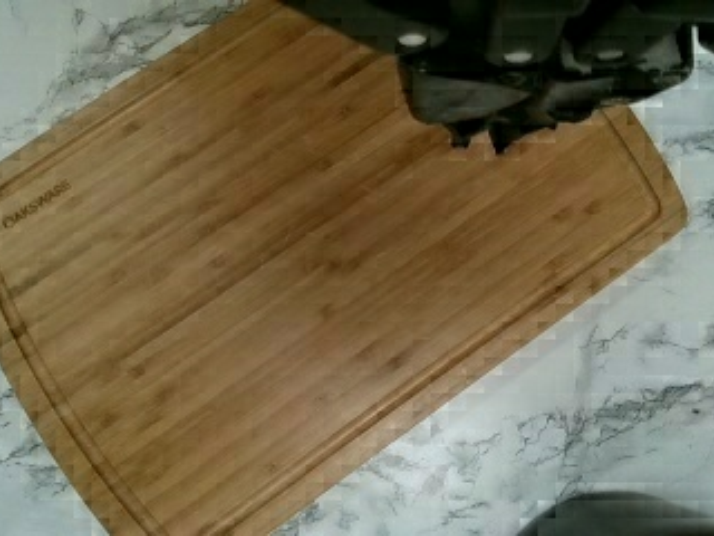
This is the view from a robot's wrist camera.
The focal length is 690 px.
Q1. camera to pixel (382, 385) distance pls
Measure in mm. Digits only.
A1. 419

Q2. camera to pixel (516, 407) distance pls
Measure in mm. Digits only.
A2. 426

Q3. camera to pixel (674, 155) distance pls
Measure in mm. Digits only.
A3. 459

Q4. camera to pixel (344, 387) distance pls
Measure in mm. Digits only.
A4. 419

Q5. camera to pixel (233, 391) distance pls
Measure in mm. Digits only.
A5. 421

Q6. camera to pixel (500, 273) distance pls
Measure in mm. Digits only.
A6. 430

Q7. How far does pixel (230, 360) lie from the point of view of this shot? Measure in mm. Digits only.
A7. 425

